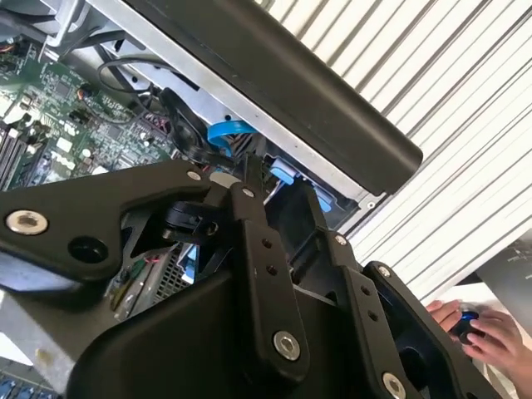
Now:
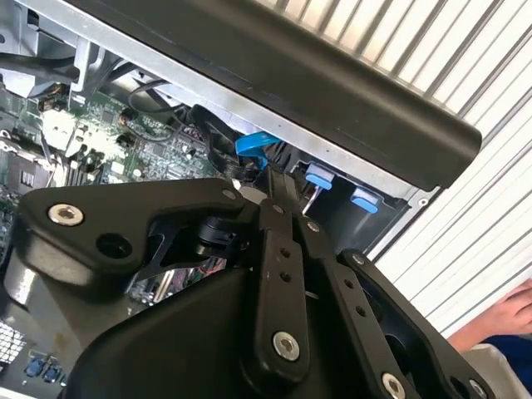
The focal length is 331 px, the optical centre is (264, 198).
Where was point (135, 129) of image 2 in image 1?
[91, 107]
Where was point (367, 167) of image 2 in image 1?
[328, 167]
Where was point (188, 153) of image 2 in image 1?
[146, 140]
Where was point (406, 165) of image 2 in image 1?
[362, 169]
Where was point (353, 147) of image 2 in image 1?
[319, 146]
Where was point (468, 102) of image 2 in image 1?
[408, 134]
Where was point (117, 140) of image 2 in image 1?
[69, 115]
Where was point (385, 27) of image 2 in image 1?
[348, 55]
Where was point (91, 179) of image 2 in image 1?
[32, 151]
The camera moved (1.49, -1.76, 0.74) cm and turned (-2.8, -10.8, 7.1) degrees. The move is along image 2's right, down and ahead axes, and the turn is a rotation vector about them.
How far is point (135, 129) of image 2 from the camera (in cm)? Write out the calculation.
Same point in image 1: (91, 107)
Lens distortion: small
Without the rotation = (91, 107) rotated by (2.8, 10.8, -7.1) degrees = (152, 114)
Shift in x = 152 - 135 = 17 px
Pixels from centre = 152 - 264 = -112 px
Depth = (focal length × move right - pixels from centre × move ahead) / shift = (331 × 1.49 - (-112) × 0.74) / 17 = (493.19 - (-82.88)) / 17 = 576.07 / 17 = 33.9 cm
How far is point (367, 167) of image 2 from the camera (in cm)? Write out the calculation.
Same point in image 1: (328, 167)
Lens distortion: small
Without the rotation = (328, 167) rotated by (2.8, 10.8, -7.1) degrees = (391, 136)
Shift in y = 136 - 167 = -31 px
Pixels from centre = 136 - 198 = -62 px
Depth = (focal length × move down - pixels from centre × move ahead) / shift = (331 × (-1.76) - (-62) × 0.74) / (-31) = (-582.56 - (-45.88)) / (-31) = -536.68 / (-31) = 17.3 cm
